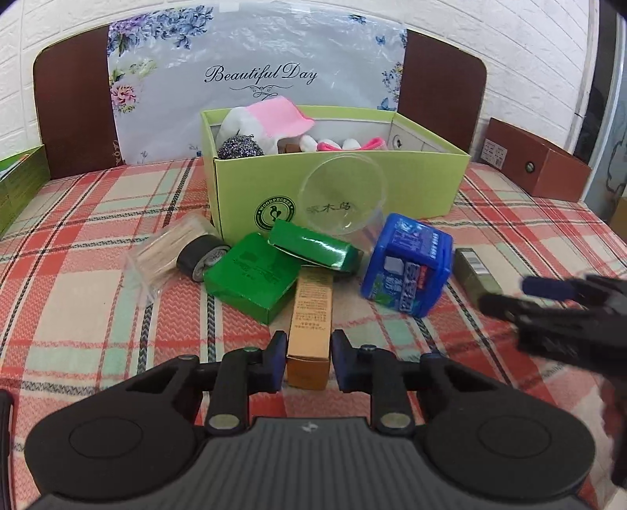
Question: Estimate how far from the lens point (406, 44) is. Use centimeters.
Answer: 36.9 cm

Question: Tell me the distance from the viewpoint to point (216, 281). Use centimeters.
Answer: 20.0 cm

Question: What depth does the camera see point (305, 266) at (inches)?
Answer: 8.2 in

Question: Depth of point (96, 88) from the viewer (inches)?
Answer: 11.6 in

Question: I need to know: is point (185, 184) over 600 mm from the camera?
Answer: nope

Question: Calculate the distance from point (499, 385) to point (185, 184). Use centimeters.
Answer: 36.7 cm

